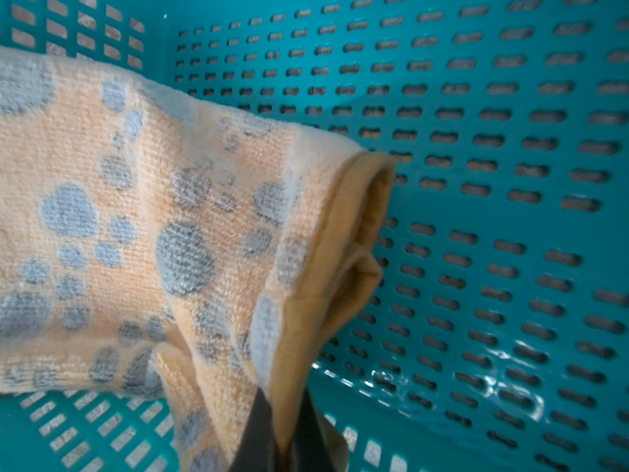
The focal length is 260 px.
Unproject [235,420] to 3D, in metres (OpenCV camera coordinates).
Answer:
(-0.027, 0.058, 0.086)

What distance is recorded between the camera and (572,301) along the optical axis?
0.379 feet

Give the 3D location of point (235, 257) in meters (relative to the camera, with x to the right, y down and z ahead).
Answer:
(-0.031, 0.008, 0.099)

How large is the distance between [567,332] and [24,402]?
0.822ft

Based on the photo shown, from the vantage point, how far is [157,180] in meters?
0.097

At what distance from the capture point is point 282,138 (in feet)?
0.362

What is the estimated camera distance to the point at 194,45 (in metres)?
0.181

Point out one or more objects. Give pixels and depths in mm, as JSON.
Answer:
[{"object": "paw-print towel", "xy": [83, 203], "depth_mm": 119}]

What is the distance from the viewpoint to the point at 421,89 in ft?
0.426

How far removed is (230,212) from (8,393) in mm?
151

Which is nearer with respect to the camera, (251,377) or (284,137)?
(251,377)

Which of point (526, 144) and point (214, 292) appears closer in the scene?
point (214, 292)

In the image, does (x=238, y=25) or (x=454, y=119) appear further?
(x=238, y=25)

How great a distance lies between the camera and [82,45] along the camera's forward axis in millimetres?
163

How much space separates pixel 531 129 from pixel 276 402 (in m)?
0.131

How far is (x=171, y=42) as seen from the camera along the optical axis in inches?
7.41

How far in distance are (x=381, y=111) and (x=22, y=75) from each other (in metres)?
0.167

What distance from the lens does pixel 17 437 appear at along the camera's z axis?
0.104m
